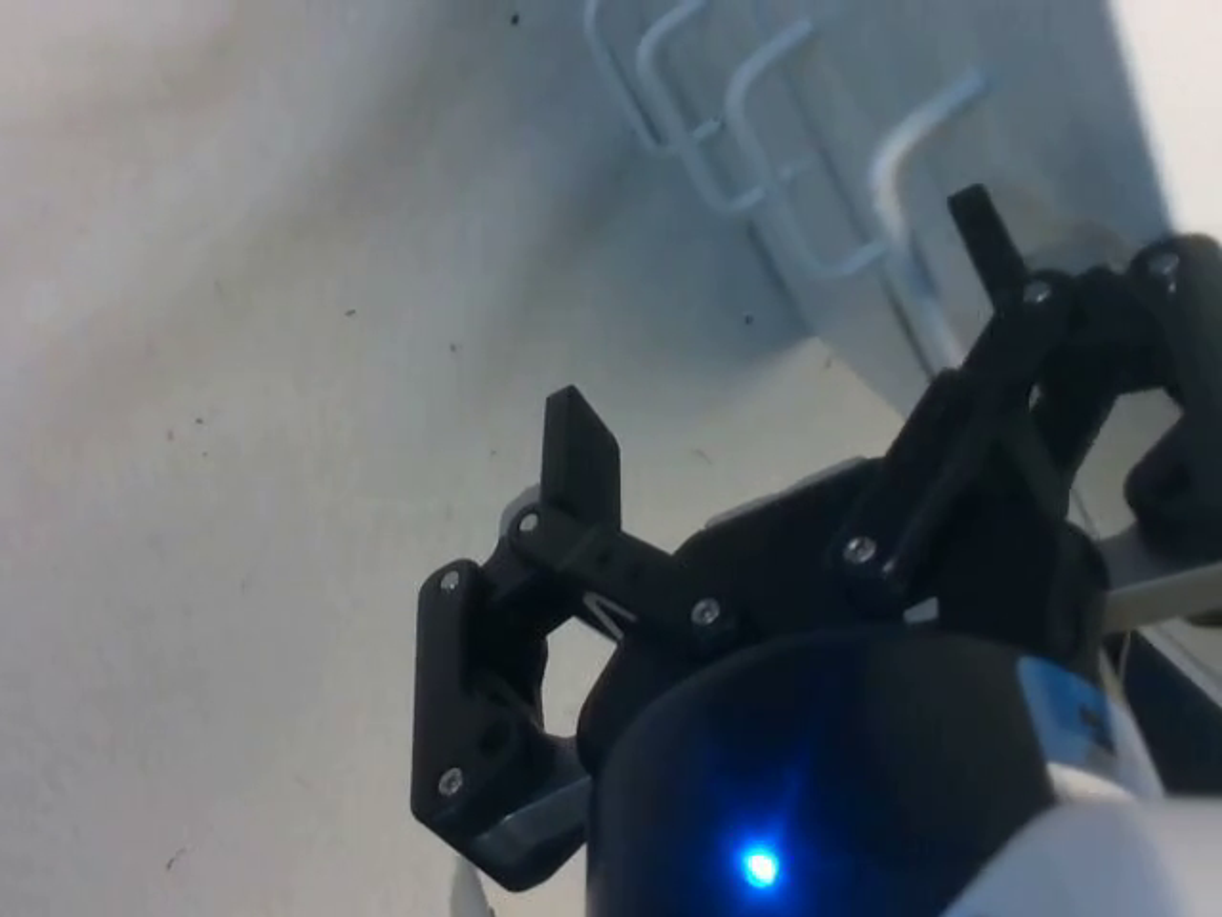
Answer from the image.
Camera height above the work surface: 0.498 m.
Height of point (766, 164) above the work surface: 0.130 m.
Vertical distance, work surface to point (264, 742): 0.000 m.
